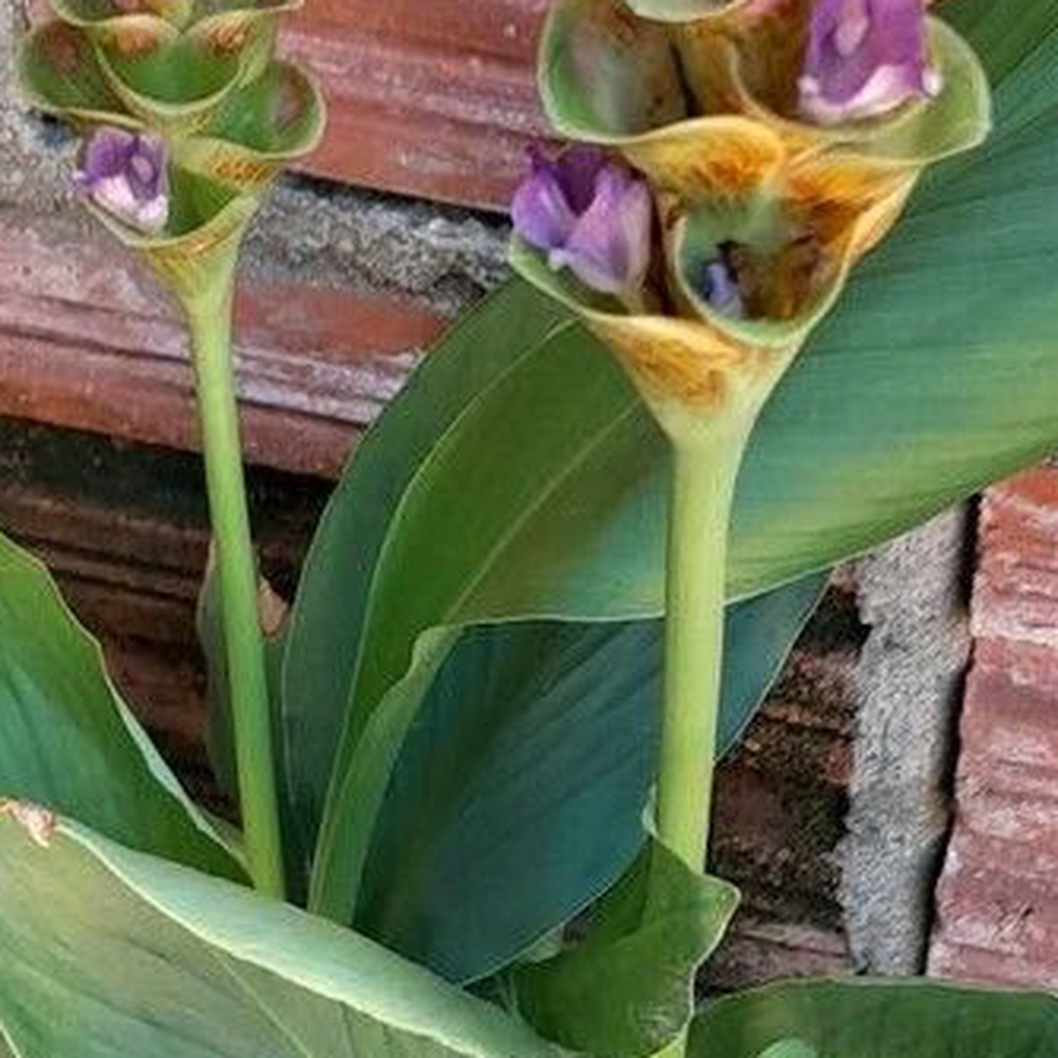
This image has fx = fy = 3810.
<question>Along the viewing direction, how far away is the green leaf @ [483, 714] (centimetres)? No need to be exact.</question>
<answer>about 100 centimeters</answer>
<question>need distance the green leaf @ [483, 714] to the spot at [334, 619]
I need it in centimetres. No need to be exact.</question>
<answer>about 5 centimeters</answer>
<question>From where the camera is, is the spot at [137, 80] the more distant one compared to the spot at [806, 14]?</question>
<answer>yes</answer>
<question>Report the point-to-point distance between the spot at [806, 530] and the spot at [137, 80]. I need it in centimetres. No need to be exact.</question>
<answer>about 17 centimeters</answer>
